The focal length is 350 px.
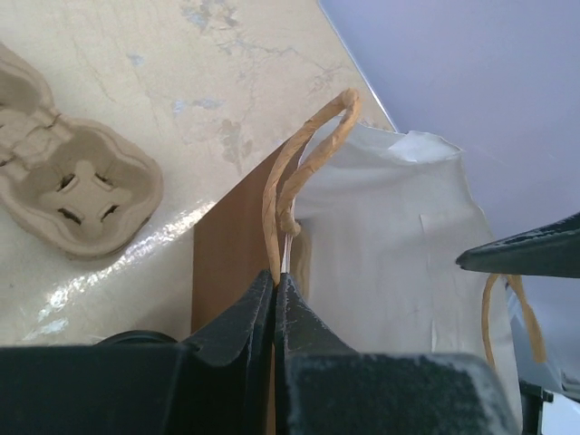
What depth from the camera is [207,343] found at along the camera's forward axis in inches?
2.98

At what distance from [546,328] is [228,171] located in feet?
2.181

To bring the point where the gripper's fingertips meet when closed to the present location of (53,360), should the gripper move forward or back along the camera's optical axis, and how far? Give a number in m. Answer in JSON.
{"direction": "back", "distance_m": 0.116}

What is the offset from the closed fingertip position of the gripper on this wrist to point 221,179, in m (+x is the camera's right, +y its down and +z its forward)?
(-0.082, -0.074, 0.280)

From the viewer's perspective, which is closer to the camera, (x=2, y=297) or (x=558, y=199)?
(x=2, y=297)

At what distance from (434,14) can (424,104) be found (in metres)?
0.138

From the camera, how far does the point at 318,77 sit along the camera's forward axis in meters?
0.551

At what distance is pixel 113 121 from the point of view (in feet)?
1.250

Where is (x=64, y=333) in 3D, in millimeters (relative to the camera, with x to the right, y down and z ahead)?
(-210, 103, 317)

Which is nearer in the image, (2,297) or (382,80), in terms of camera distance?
(2,297)

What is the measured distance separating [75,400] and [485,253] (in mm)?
162

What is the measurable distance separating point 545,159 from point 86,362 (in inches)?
25.30

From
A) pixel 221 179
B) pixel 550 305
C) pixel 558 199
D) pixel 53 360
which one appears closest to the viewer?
pixel 53 360

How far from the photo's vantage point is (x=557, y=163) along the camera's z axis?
0.519 metres

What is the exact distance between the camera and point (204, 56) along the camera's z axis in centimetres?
45.6

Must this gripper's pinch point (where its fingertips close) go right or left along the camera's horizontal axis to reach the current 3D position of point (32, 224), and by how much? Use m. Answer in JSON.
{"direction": "left", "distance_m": 0.191}

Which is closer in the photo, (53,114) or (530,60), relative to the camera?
(53,114)

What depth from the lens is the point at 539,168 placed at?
53.9 cm

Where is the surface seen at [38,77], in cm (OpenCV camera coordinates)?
(-21.3, -11.8, 28.9)

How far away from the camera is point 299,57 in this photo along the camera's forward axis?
1.771 ft

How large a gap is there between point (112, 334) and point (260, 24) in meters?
0.455

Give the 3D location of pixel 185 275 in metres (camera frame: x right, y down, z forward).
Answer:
(-0.120, 0.059, 0.382)

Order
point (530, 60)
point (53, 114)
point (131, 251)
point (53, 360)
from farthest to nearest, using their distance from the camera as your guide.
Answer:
1. point (530, 60)
2. point (131, 251)
3. point (53, 114)
4. point (53, 360)

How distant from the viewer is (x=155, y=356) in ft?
0.109

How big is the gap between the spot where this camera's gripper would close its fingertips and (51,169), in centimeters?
25.3

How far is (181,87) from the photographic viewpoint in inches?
16.93

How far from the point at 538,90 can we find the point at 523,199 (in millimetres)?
177
